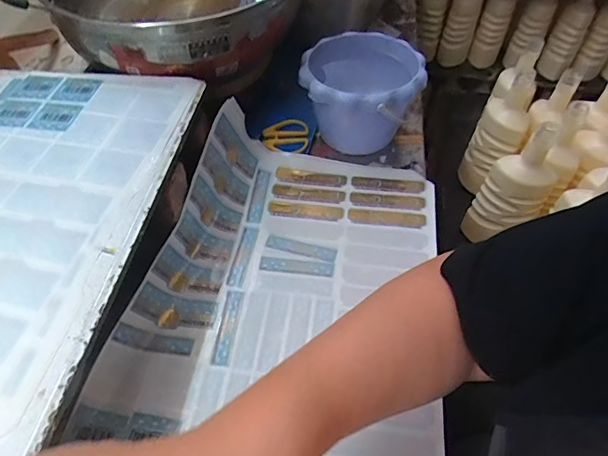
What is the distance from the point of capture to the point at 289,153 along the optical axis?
639mm

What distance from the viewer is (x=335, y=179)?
2.036ft

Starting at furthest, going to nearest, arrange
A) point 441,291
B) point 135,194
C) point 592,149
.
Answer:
point 592,149
point 135,194
point 441,291

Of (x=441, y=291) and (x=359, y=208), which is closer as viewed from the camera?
(x=441, y=291)

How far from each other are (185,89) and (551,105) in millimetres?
664

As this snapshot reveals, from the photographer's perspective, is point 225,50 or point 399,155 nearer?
point 225,50

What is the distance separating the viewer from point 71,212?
412 mm

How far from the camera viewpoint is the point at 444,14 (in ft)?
4.59

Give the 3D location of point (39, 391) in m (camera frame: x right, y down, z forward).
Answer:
(-0.181, 0.112, 0.317)

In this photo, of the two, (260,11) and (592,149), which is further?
(592,149)

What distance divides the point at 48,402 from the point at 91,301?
77 mm

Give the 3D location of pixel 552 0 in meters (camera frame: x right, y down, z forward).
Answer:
(0.728, -0.667, 1.362)

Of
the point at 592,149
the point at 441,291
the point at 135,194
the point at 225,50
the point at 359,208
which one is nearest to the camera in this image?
the point at 441,291

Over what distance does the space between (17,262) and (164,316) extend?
153mm

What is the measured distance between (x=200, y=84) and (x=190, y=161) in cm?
9.4

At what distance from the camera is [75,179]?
0.44 metres

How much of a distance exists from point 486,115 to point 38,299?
0.82 m

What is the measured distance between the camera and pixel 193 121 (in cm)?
49.7

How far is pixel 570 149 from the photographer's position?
780 mm

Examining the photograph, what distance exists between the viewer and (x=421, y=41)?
148.8 centimetres

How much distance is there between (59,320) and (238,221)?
0.26 meters

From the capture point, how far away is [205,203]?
1.732 feet

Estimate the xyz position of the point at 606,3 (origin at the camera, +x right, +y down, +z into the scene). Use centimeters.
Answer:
(75.9, -56.3, 116.6)
